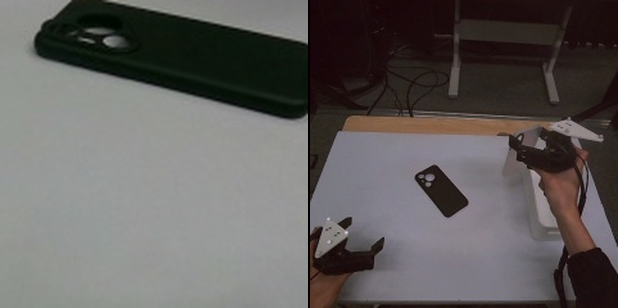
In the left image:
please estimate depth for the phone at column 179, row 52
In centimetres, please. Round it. 29 cm
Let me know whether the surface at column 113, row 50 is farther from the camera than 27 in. no
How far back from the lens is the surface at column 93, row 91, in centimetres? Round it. 27 cm
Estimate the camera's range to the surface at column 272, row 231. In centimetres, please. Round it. 21 cm
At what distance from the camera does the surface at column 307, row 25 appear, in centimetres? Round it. 37 cm
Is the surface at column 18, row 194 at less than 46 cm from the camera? yes
